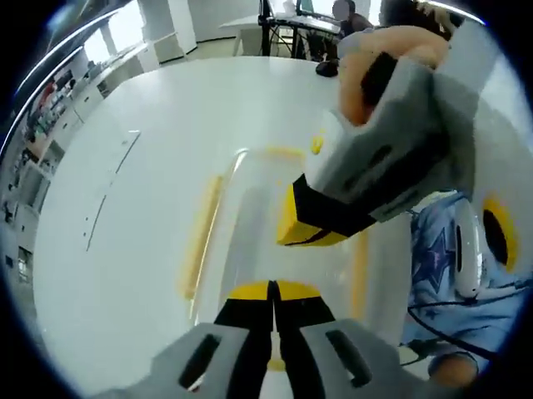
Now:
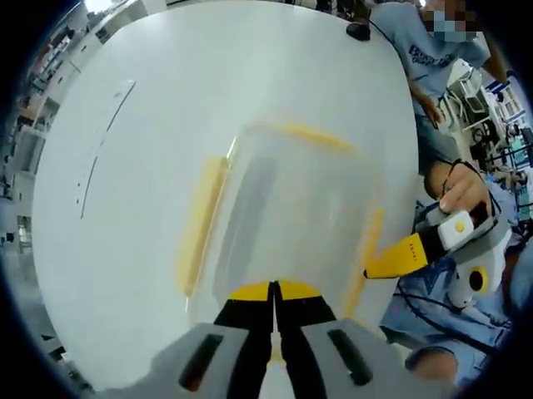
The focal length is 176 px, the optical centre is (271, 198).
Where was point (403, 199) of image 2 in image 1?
hidden
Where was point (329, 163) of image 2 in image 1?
hidden
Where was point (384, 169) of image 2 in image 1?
hidden
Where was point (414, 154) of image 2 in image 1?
hidden
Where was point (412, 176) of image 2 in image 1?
hidden
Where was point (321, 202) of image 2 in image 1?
hidden
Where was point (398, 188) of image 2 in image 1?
hidden
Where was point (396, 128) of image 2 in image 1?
hidden
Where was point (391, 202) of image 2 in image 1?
hidden
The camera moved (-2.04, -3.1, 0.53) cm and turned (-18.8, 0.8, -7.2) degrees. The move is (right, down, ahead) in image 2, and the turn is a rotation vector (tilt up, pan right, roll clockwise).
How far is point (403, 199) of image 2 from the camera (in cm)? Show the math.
In image 1: hidden, so can't triangulate
Depth ~ 22.4 cm
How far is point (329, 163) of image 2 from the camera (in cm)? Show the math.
In image 1: hidden, so can't triangulate
Depth ~ 22.2 cm
